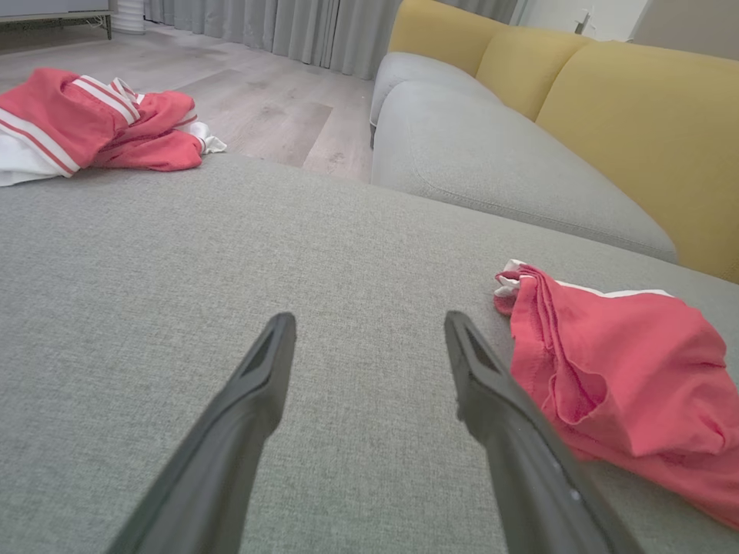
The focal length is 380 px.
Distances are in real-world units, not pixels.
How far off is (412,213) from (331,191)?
0.288ft

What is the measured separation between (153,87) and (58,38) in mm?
970

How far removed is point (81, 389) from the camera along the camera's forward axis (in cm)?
17.0

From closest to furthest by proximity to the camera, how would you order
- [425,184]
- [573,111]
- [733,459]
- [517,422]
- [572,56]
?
[517,422]
[733,459]
[425,184]
[573,111]
[572,56]

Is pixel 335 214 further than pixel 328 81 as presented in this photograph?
No

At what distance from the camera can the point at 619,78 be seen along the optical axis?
3.631ft

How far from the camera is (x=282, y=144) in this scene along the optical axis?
1576 millimetres

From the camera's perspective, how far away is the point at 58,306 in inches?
7.94

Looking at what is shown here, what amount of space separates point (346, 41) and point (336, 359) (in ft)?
12.184

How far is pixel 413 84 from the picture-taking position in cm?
139.9

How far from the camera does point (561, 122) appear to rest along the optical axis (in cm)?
136.9

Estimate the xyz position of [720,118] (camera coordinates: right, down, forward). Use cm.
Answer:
(71.4, -32.3, 74.6)

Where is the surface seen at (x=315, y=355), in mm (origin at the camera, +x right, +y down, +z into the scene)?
(-31, 45, 215)

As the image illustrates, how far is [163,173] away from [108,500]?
0.293 meters

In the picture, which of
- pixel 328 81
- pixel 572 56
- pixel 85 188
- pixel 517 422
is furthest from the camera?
pixel 328 81

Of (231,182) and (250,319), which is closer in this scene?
(250,319)

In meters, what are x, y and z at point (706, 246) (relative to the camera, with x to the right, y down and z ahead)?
(0.649, -0.059, 0.708)

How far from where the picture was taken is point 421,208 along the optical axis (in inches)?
16.76

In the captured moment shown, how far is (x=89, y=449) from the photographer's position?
15.3 cm

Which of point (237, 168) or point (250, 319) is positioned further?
point (237, 168)

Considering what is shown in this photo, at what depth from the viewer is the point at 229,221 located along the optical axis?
0.987ft

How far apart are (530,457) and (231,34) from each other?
4037 millimetres

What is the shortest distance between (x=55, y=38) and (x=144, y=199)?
2744 mm
